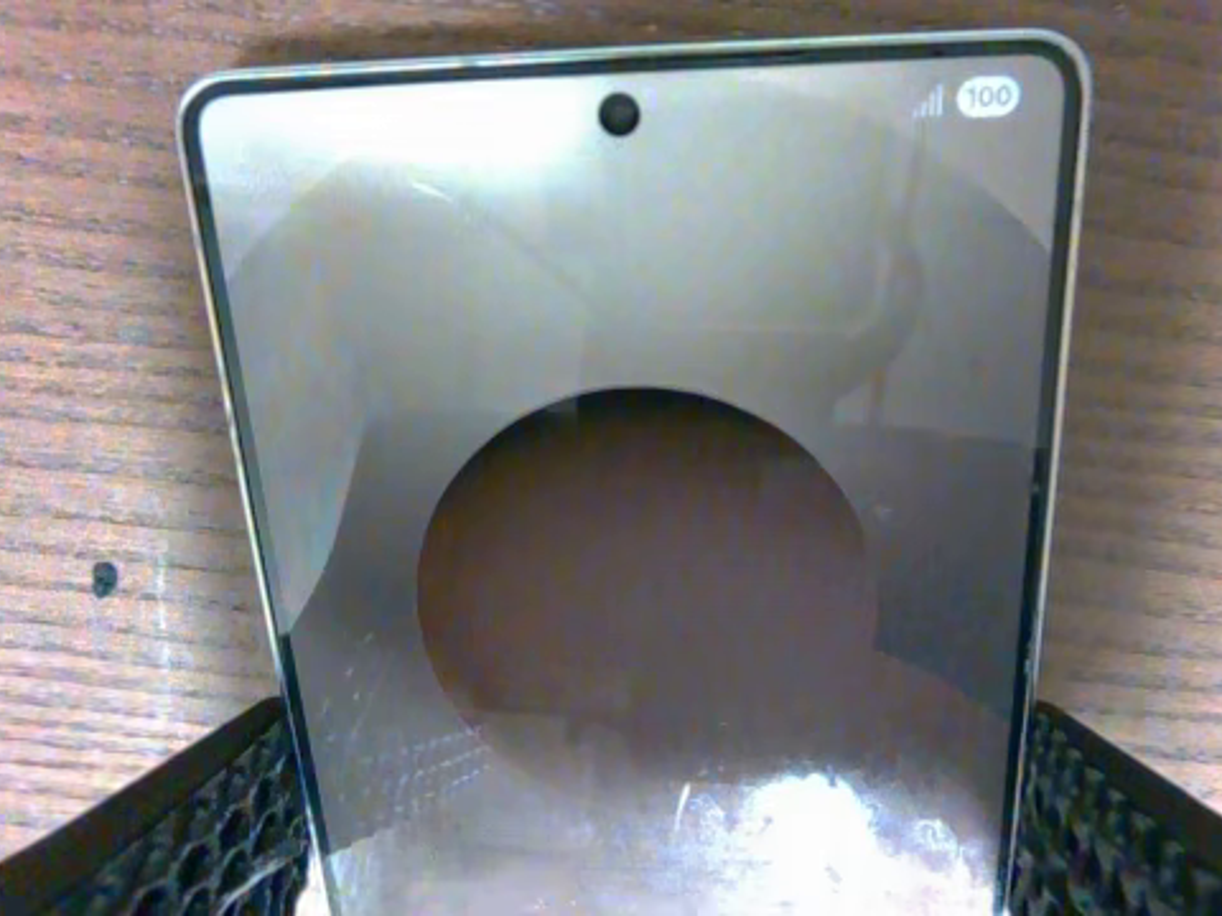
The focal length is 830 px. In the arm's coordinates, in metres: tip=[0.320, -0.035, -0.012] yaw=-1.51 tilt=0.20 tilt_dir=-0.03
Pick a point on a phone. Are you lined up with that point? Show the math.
Phone: at (637, 291)
Where the gripper would land: (655, 751)
Error right in the picture: about -0.002 m
Error up in the picture: about 0.052 m
Picture right, in the arm's axes = (cos(yaw), sin(yaw)) = (cos(-1.51), sin(-1.51)) = (0.061, -0.998)
Picture up, in the arm's axes = (-sin(yaw), cos(yaw)) = (0.998, 0.061)
Move = error right * picture right + error up * picture up = -0.002 * (0.061, -0.998) + 0.052 * (0.998, 0.061) = (0.052, 0.005) m
Target = tip + move = (0.320, -0.035) + (0.052, 0.005) = (0.372, -0.030) m
Distance to move = sqrt(0.052^2 + 0.005^2) = 0.052 m
Lined up (within 0.02 m)? 0.052 >= 0.02, so no
